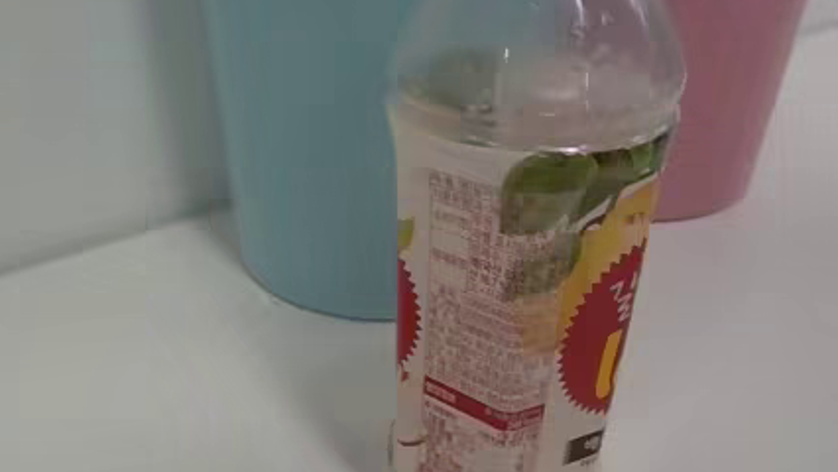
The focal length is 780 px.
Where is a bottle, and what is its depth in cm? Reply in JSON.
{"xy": [534, 111], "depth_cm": 15.9}
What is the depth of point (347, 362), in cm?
31.6
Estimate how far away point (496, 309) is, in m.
0.18
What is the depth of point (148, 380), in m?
0.31
